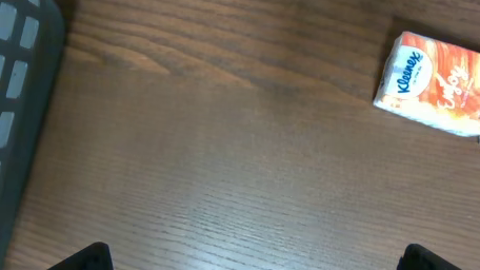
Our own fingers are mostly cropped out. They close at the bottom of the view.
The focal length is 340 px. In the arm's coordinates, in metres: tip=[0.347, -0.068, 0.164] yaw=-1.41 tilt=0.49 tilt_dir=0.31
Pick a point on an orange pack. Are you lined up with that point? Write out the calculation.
Orange pack: at (443, 79)
Where the gripper would land: (269, 191)
Gap right in the image ~ 0.118 m
Gap up in the image ~ 0.080 m
Image right, in the arm's axes = (cos(yaw), sin(yaw)) = (cos(-1.41), sin(-1.41)) = (0.160, -0.987)
Image up, in the arm's axes = (-sin(yaw), cos(yaw)) = (0.987, 0.160)
Move = gap right * image right + gap up * image up = 0.118 * (0.160, -0.987) + 0.080 * (0.987, 0.160) = (0.098, -0.104) m
New position = tip + move = (0.347, -0.068) + (0.098, -0.104) = (0.445, -0.172) m
Distance to move = sqrt(0.098**2 + (-0.104)**2) = 0.143 m
Lined up (within 0.02 m)? 0.143 >= 0.02, so no
